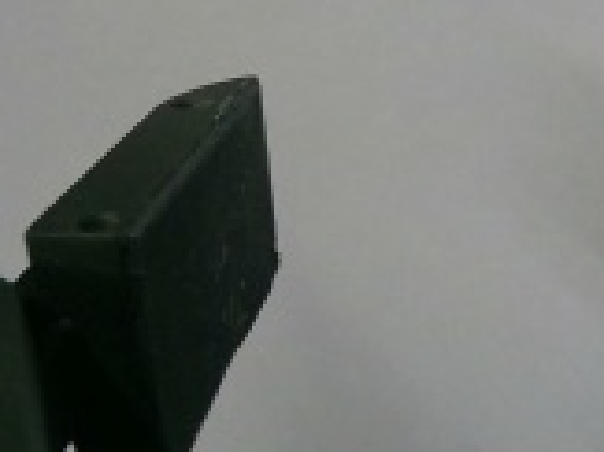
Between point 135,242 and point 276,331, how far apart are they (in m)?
0.104

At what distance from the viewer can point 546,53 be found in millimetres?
165

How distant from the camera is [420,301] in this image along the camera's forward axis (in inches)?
6.25

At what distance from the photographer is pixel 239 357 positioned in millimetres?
178

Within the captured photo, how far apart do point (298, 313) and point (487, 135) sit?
2.12 inches

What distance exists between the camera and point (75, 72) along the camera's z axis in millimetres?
250

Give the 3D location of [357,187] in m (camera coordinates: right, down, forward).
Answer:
(0.013, -0.009, 0.179)

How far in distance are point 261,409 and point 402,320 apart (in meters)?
0.034

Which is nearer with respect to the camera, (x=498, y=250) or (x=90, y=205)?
(x=90, y=205)

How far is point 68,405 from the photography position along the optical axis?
0.267 feet

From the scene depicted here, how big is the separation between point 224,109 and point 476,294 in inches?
2.94

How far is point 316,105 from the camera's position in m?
0.195

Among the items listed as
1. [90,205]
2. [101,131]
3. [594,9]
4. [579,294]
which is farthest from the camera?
[101,131]

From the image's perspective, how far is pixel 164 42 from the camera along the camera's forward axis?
234 millimetres

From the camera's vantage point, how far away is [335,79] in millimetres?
194

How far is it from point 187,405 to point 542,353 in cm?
7.7

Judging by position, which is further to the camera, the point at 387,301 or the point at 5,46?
the point at 5,46

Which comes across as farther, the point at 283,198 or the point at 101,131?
the point at 101,131

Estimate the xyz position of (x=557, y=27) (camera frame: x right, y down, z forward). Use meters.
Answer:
(0.055, -0.043, 0.166)

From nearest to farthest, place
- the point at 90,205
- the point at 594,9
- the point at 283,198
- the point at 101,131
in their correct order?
the point at 90,205, the point at 594,9, the point at 283,198, the point at 101,131

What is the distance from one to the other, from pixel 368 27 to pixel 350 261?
6.1cm

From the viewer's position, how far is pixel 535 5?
172mm

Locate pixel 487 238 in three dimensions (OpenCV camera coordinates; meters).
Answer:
(0.036, 0.003, 0.156)
